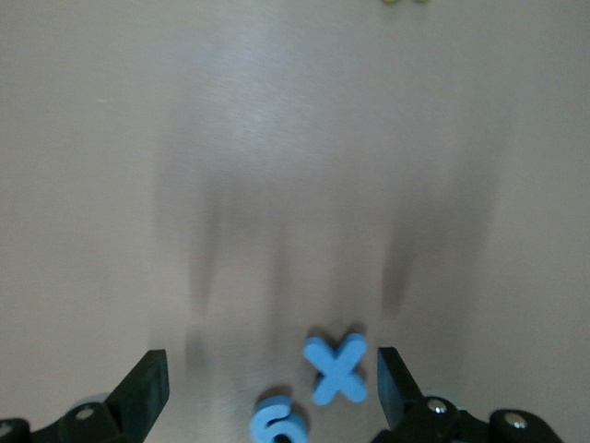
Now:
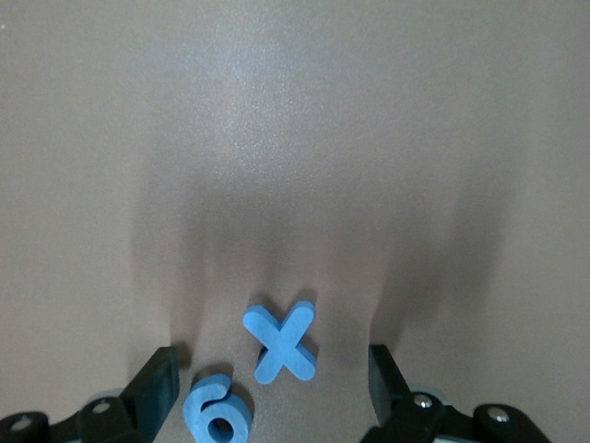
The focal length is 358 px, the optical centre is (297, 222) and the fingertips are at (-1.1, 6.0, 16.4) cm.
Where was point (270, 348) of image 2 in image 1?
[328, 374]
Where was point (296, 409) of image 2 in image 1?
[348, 426]
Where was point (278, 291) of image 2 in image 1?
[333, 324]
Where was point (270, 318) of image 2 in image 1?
[328, 349]
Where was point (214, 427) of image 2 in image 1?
[276, 441]
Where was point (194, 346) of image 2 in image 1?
[251, 368]
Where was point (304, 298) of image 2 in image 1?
[356, 331]
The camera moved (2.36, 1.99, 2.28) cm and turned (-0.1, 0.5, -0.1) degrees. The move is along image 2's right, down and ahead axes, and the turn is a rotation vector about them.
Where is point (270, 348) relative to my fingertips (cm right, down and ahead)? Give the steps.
Same point in image 1: (328, 374)
Lens distortion: small
Without the rotation = (328, 374) rotated by (0.1, -0.5, 0.1) degrees = (325, 373)
Shift in x = 325 − 270 = 55 px
Pixels from centre = 325 − 297 = 28 px
Depth = (focal length × move right − pixels from centre × move ahead) / shift = (358 × 2.36 − 28 × 2.28) / 55 = (844.88 − 63.84) / 55 = 781.04 / 55 = 14.2 cm
Right of the camera = (x − centre x) × depth / focal length = (270 − 297) × 14.2 / 358 = -1.1 cm
Down from the camera = (y − centre y) × depth / focal length = (348 − 222) × 14.2 / 358 = 5.0 cm
From the fingertips = (right, down, depth) − fingertips = (-1.1, 5.0, 14.2) − (-1.1, 6.0, 16.4) = (0.0, -1.0, -2.2) cm
Is that point where the fingertips would close? maybe
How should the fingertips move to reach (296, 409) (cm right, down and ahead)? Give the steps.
Same point in image 1: (348, 426)
Lens distortion: small
Without the rotation = (348, 426) rotated by (0.1, -0.5, 0.1) degrees = (344, 425)
Shift in x = 344 − 296 = 48 px
Pixels from centre = 344 − 297 = 47 px
Depth = (focal length × move right − pixels from centre × move ahead) / shift = (358 × 2.36 − 47 × 2.28) / 48 = (844.88 − 107.16) / 48 = 737.72 / 48 = 15.4 cm
Right of the camera = (x − centre x) × depth / focal length = (296 − 297) × 15.4 / 358 = 0.0 cm
Down from the camera = (y − centre y) × depth / focal length = (409 − 222) × 15.4 / 358 = 8.0 cm
From the fingertips = (right, down, depth) − fingertips = (0.0, 8.0, 15.4) − (-1.1, 6.0, 16.4) = (1.1, 2.0, -1.0) cm
Is that point where the fingertips would close? no
